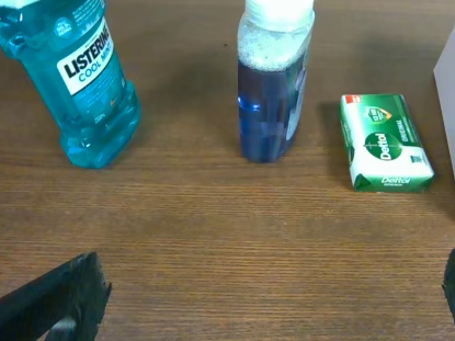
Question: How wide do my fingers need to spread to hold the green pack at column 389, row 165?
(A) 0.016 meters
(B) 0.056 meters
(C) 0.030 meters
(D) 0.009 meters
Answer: (B)

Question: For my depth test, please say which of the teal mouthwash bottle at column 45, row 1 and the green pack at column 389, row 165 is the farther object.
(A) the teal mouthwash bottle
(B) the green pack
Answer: (B)

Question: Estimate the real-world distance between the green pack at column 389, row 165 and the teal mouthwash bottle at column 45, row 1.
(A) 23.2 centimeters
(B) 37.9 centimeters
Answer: (A)

